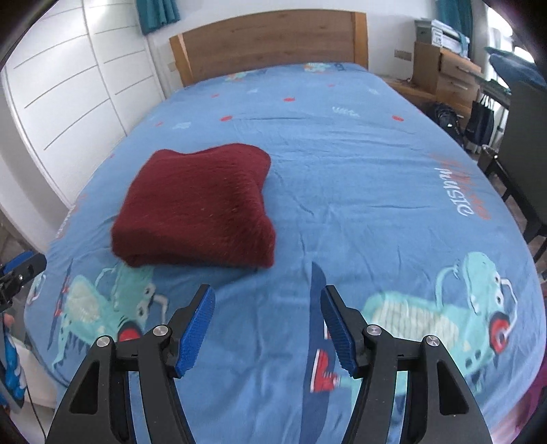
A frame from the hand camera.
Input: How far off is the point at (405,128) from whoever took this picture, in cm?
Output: The point at (405,128) sits 50.4cm from the camera.
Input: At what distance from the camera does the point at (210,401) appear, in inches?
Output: Measured from the camera, the point at (210,401) is 7.2in away.
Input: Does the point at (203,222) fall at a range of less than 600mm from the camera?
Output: yes
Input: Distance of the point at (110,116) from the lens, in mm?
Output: The z-distance from the camera to the point at (110,116) is 945mm.
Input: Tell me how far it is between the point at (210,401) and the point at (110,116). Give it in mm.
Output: The straight-line distance between the point at (210,401) and the point at (110,116) is 1596mm.
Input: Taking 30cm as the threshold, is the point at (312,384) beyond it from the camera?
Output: no
